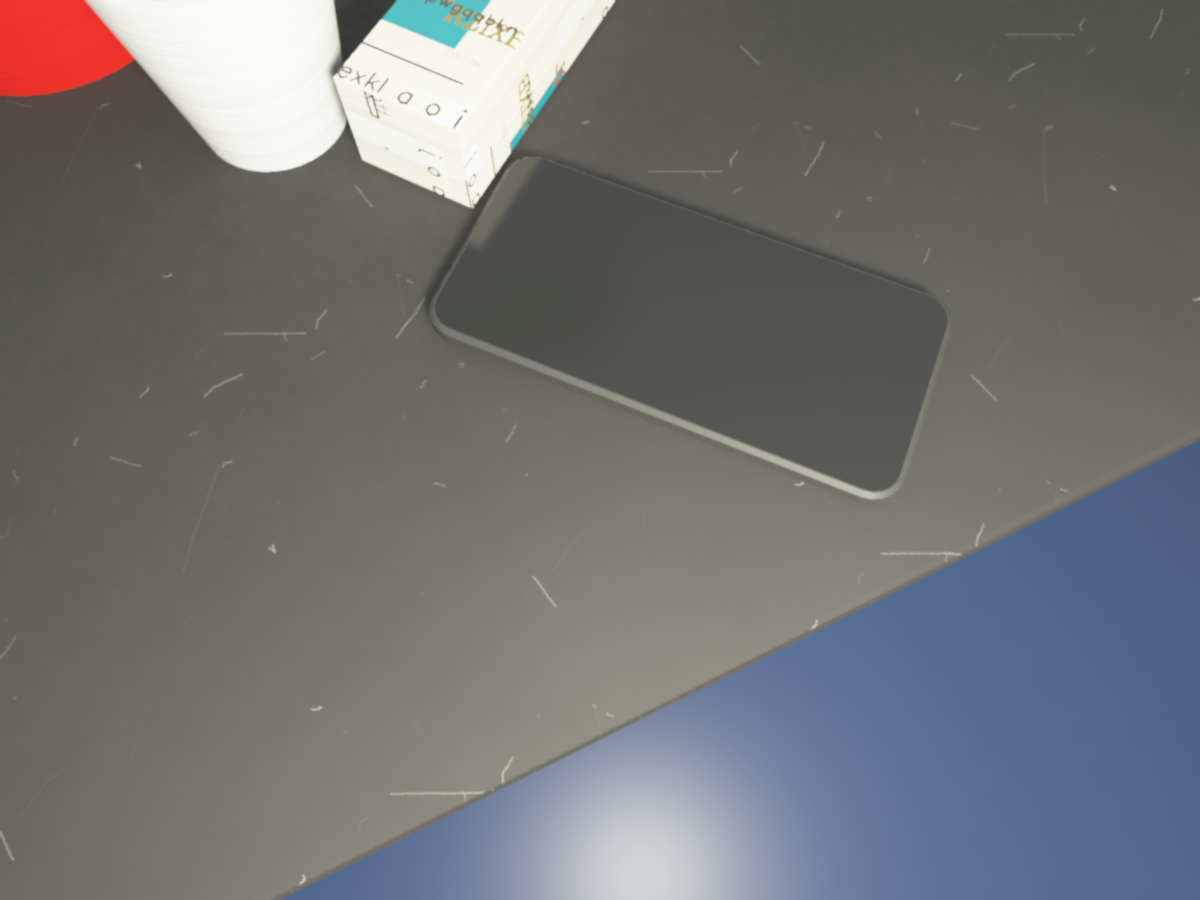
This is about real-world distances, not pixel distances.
[INFO] measured distance the spot at pixel (591, 8) to the spot at pixel (945, 399): 193 mm.
[INFO] the spot at pixel (591, 8) depth from viewpoint: 327 mm.
[INFO] real distance the spot at pixel (232, 21) to the spot at pixel (769, 724): 874 mm.
[INFO] estimated 3D distance, the spot at pixel (65, 752) to the spot at pixel (663, 857): 776 mm.
